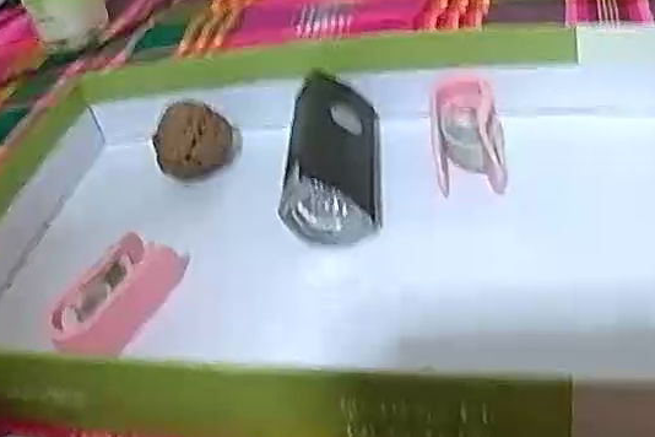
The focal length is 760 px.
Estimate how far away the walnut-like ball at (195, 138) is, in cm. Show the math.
Physical size ≈ 2.9 cm
Edges: (168, 175), (216, 111)
Size in pixels = √((216 − 168)² + (175 − 111)²) = 80 px
Distance = focal length × physical size / size in pixels = 760 × 2.9 / 80 = 27.6 cm
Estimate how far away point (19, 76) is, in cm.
39.6
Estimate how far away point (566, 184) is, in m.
0.233
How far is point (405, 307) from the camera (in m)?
0.212
